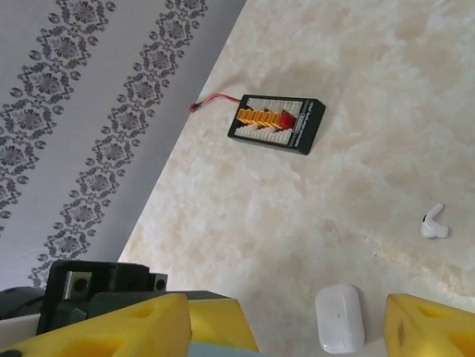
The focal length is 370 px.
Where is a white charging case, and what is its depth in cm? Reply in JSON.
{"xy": [341, 330], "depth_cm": 32.2}
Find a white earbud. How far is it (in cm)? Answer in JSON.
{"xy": [431, 228], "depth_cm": 31.1}
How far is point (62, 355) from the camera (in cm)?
6.5
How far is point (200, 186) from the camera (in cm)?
55.9
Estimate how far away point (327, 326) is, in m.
0.332
